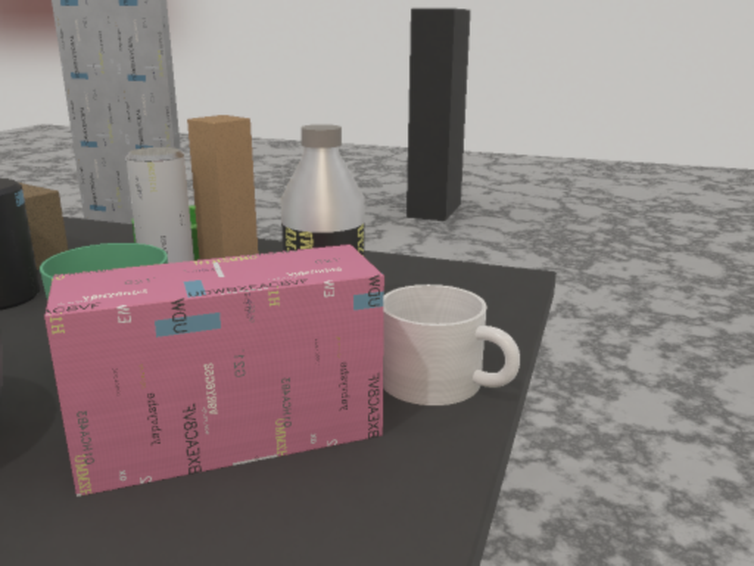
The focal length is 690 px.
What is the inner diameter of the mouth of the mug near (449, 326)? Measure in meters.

0.071 m.

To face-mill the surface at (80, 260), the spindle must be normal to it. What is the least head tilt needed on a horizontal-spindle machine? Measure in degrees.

3 degrees.

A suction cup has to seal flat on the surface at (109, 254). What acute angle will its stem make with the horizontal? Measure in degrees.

3 degrees.

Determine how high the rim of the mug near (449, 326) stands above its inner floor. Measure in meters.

0.057 m.

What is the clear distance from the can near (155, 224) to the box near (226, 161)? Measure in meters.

0.012 m.

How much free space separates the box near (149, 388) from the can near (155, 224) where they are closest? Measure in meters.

0.244 m.

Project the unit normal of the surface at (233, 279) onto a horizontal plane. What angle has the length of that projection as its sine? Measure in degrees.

0 degrees.

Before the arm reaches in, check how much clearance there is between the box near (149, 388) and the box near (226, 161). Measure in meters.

0.252 m.

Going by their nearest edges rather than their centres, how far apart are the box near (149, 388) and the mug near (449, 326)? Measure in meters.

0.022 m.

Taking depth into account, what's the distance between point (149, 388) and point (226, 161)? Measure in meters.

0.340 m.

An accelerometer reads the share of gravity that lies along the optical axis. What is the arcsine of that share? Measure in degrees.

21 degrees.

